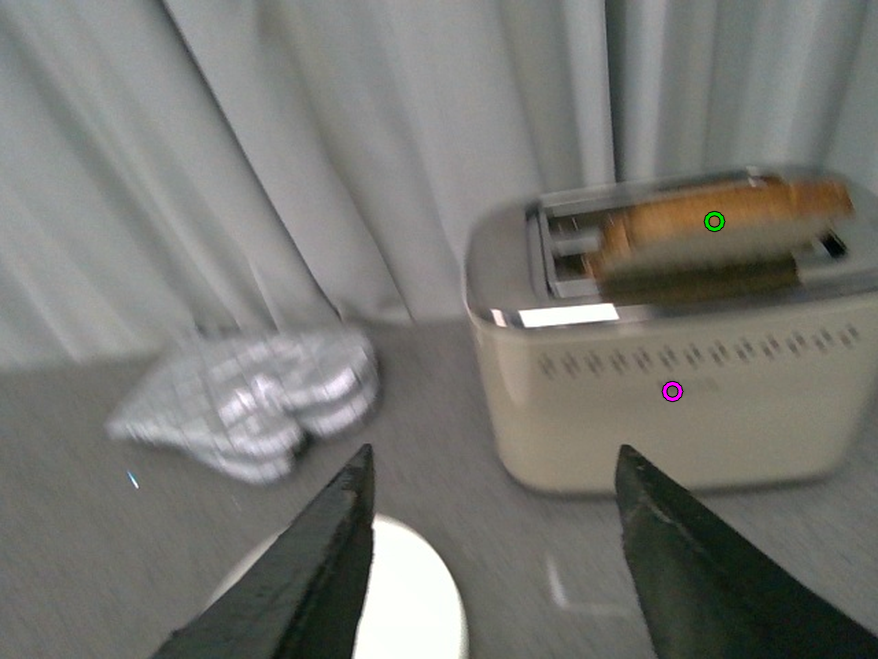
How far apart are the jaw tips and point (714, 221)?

0.205 m

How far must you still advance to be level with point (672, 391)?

0.181 m

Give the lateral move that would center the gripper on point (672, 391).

Right by 0.126 m

